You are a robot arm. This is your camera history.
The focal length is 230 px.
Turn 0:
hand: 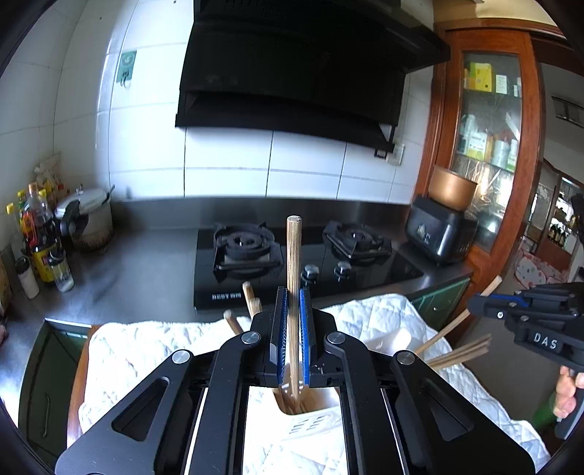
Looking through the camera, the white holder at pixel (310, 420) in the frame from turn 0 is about 0.173 m away.
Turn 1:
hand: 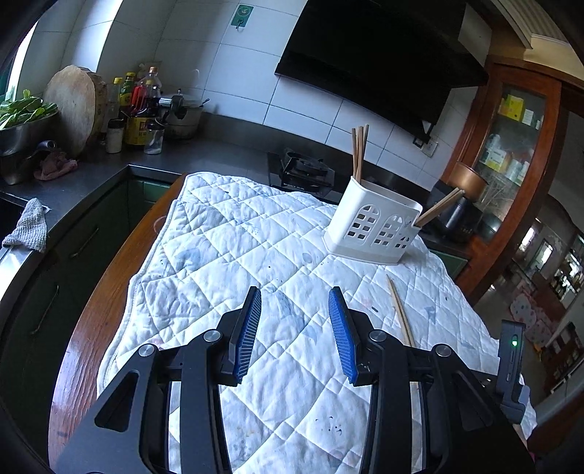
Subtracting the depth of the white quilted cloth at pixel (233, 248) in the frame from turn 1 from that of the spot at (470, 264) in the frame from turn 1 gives 0.627 m.
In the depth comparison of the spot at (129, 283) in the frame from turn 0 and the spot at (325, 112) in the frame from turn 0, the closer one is the spot at (129, 283) in the frame from turn 0.
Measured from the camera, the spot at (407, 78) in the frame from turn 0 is 0.836 m away.
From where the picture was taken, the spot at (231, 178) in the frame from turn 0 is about 0.827 m away.
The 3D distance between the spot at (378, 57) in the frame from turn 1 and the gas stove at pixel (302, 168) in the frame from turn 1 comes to 0.689 m.
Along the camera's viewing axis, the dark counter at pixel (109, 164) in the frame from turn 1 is 0.462 m out.
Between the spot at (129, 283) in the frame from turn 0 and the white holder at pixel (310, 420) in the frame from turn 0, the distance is 0.549 m.
